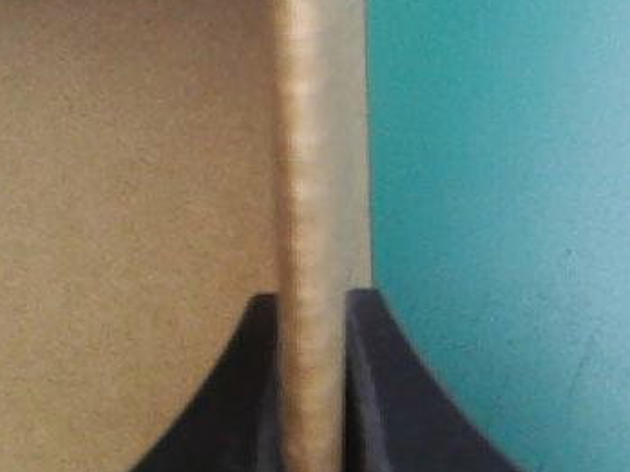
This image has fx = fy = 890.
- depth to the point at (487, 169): 42.3 centimetres
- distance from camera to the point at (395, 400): 9.2 centimetres
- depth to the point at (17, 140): 21.3 centimetres
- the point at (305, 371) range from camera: 9.2 centimetres
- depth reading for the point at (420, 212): 42.7 centimetres
